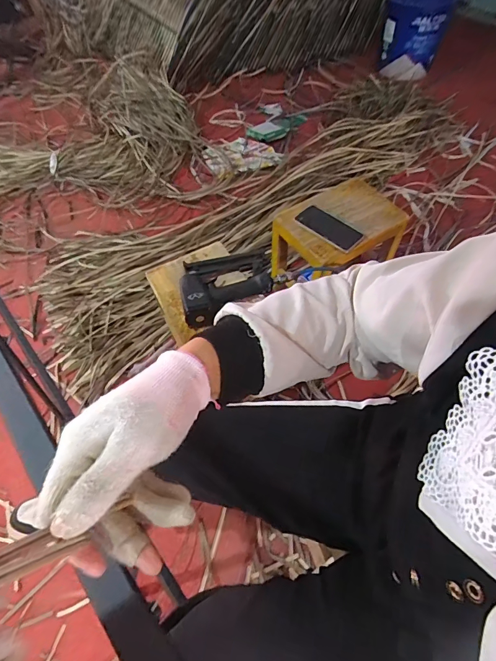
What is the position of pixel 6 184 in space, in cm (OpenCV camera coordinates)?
(-93.1, -56.3, 148.9)

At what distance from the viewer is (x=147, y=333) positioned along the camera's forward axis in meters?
1.079

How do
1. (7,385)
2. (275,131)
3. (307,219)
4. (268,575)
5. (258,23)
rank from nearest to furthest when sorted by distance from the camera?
(7,385) < (268,575) < (307,219) < (275,131) < (258,23)

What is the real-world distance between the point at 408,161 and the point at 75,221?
1265 mm

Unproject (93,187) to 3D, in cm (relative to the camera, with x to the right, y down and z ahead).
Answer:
(-60.0, -55.7, 150.5)

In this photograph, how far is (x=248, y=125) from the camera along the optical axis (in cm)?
171.9

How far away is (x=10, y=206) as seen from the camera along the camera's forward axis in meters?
1.476

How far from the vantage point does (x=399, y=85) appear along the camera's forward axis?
177.6 cm

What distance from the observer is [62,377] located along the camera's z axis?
3.402 ft

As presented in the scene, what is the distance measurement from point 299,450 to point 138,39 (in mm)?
2413

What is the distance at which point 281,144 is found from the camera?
1671 millimetres

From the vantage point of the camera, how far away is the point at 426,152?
150.3 cm

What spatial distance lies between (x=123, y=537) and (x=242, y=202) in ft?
4.137

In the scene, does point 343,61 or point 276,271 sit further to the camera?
point 343,61

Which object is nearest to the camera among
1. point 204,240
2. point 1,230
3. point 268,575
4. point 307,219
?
point 268,575

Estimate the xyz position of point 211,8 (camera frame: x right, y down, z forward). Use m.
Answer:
(-0.158, -1.396, 1.678)

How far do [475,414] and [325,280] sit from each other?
187mm

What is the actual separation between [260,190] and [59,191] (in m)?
0.800

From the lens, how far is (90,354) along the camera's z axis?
105.9cm

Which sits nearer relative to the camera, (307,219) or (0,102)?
(307,219)

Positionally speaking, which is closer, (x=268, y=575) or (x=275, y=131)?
(x=268, y=575)

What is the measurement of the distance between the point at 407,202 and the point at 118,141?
1129 mm

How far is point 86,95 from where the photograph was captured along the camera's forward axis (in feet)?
6.674
